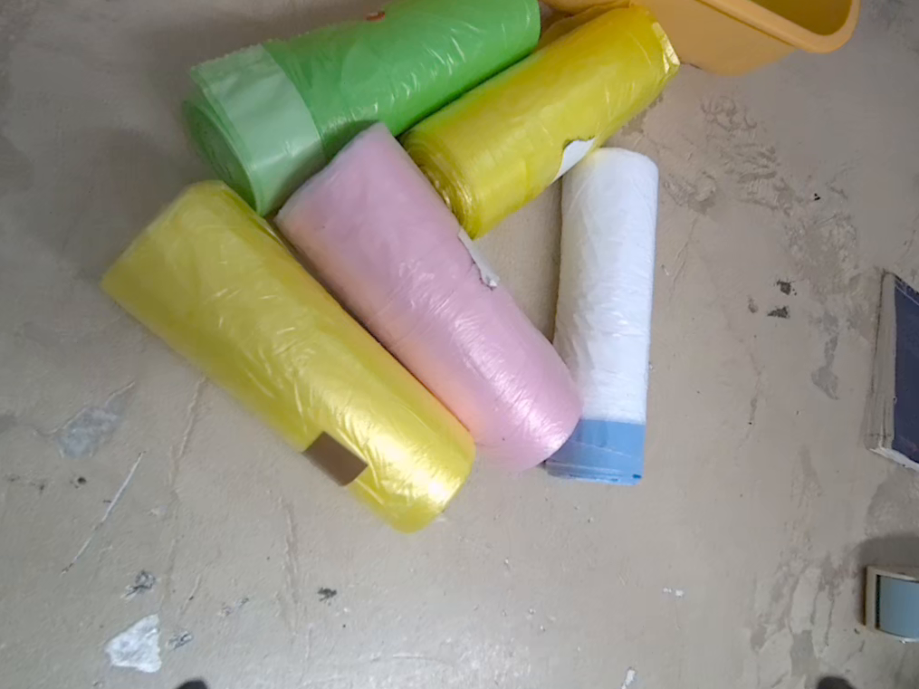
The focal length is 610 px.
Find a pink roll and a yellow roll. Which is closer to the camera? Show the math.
Pink roll: at (366, 222), depth ≈ 20.7 cm
Yellow roll: at (209, 278), depth ≈ 18.4 cm
Compare the depths: 18.4 < 20.7
Answer: yellow roll
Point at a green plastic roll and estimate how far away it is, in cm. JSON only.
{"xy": [287, 97], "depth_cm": 20.2}
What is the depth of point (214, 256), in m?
0.185
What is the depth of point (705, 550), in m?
0.346
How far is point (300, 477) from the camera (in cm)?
23.3
